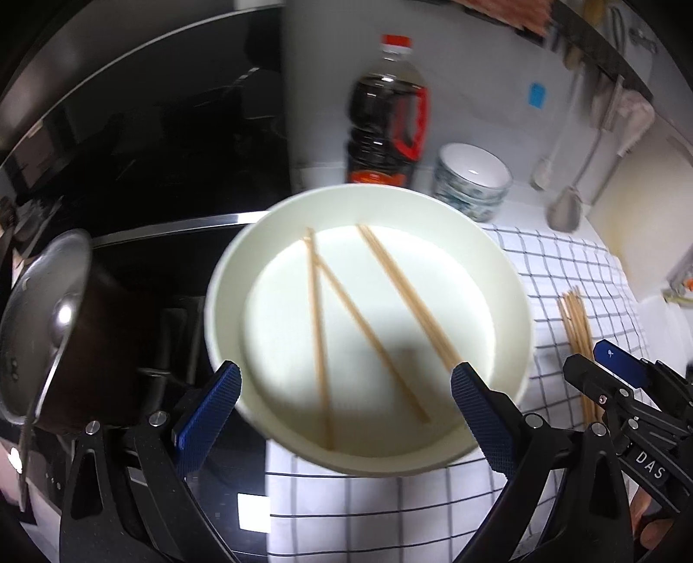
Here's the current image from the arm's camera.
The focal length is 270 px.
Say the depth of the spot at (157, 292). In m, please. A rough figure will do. 0.29 meters
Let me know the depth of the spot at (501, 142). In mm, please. 358 millimeters
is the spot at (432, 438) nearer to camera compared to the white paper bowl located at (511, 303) yes
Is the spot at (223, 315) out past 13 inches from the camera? no
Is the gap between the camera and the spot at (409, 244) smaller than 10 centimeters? no
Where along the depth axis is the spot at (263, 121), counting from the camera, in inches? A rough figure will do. 10 inches
